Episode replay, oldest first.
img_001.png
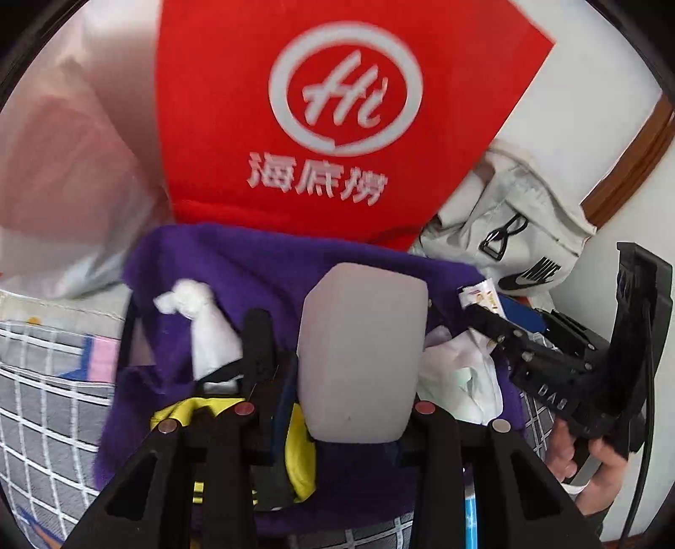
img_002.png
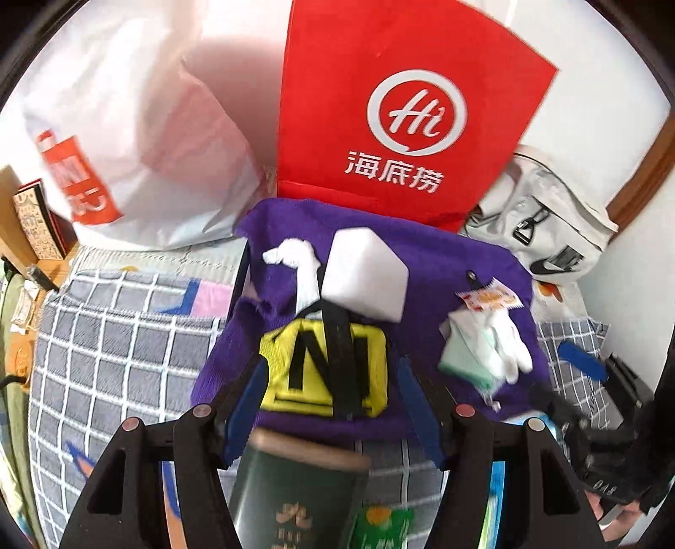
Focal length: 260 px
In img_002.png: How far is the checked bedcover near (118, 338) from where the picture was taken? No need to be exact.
7 inches.
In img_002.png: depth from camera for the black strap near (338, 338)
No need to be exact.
Its depth is about 8 inches.
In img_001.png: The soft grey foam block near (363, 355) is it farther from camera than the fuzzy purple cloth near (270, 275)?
no
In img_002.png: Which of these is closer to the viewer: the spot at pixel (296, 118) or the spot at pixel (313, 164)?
The spot at pixel (296, 118), I think.
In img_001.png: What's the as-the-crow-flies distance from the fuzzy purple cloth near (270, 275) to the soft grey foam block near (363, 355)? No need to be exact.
6 inches
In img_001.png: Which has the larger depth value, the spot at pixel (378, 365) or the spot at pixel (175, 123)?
The spot at pixel (175, 123), it's more distant.
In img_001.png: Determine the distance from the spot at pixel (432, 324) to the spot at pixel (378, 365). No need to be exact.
Around 8 inches.
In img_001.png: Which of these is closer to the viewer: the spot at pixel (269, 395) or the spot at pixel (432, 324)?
Should be the spot at pixel (269, 395).
